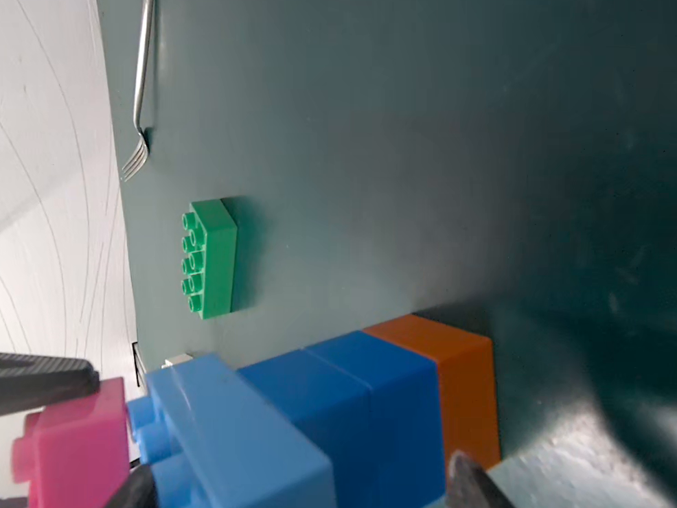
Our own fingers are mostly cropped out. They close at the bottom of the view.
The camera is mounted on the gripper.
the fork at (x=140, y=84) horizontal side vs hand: left
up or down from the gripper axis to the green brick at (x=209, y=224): down
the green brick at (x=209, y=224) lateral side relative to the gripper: left
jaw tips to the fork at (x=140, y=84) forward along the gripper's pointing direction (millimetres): 383
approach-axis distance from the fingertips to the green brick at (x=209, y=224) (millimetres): 177
